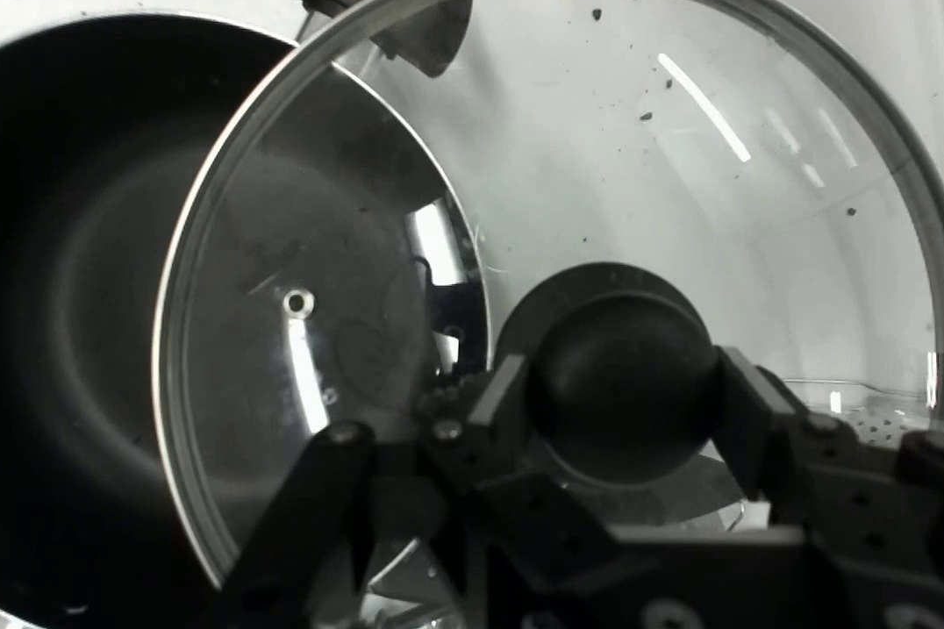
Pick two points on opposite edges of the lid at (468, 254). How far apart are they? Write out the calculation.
Physical span ≈ 24.4 cm
Edges: (158, 316), (929, 164)
Apparent span = √((929 - 158)² + (316 - 164)²) = 786 px
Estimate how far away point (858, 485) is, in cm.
9.6
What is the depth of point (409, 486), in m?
0.113
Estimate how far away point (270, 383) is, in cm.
20.1
